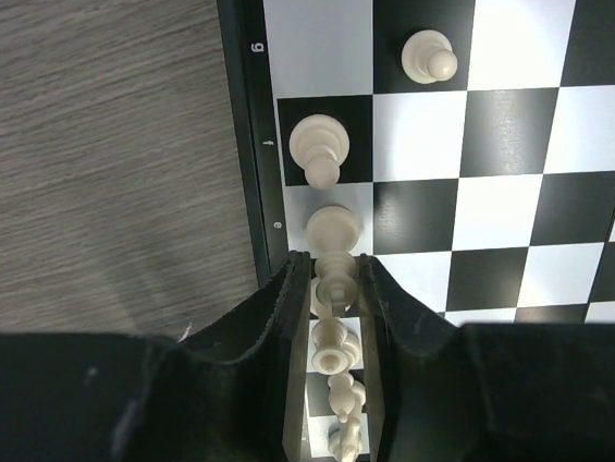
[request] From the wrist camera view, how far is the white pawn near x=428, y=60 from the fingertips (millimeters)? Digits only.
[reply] 72
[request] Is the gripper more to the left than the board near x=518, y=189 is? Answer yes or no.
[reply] Yes.
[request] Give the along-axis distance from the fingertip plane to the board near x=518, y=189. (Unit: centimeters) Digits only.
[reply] 2.5
